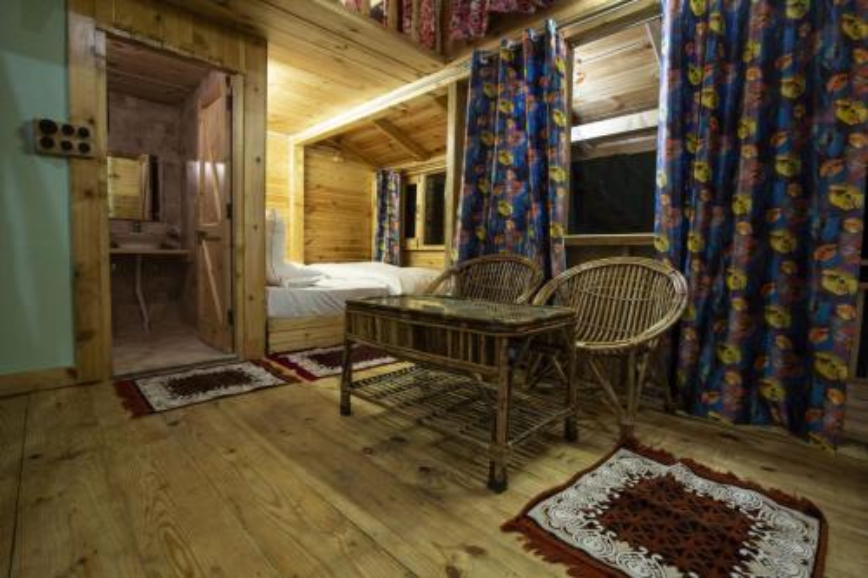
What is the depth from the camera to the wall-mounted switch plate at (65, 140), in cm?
216.6
